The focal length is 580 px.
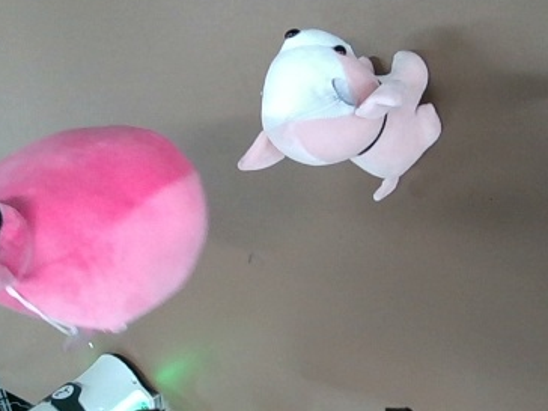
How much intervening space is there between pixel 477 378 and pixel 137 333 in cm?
63.4

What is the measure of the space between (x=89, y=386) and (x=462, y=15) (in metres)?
0.892

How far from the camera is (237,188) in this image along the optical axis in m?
0.777

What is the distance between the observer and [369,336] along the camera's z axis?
71.8cm

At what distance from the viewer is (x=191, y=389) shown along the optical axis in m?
1.010

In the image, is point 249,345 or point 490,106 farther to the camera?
point 249,345

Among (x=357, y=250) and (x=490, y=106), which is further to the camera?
(x=357, y=250)

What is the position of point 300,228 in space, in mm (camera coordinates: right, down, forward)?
(34, 29, 731)

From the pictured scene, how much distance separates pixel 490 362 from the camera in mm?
622

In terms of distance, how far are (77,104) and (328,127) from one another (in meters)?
0.593

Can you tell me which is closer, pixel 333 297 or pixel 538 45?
pixel 538 45

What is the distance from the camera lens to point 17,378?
1.501 meters

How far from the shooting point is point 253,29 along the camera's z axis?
0.674 m

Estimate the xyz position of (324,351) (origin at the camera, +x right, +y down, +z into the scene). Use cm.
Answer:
(6.8, 19.7, 77.6)

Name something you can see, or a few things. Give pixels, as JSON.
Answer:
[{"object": "toy", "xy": [89, 228]}]

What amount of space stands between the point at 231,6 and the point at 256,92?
0.101m

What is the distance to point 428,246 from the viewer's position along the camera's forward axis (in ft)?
2.042

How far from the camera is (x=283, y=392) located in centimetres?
85.8
